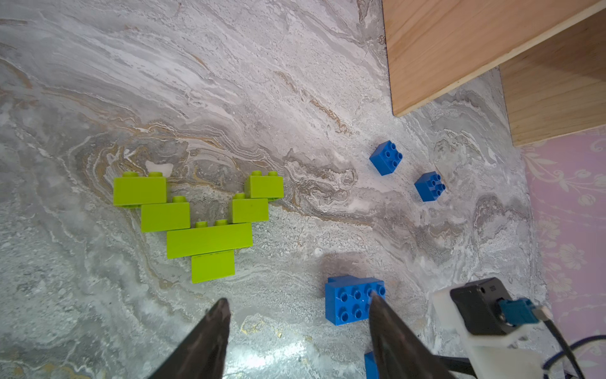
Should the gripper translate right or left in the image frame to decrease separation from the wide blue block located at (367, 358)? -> right
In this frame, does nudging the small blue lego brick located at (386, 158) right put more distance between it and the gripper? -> yes
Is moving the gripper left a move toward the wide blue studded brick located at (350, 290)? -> no
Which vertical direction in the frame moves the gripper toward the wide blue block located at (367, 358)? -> down
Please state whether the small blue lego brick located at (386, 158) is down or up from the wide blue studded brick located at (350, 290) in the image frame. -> up
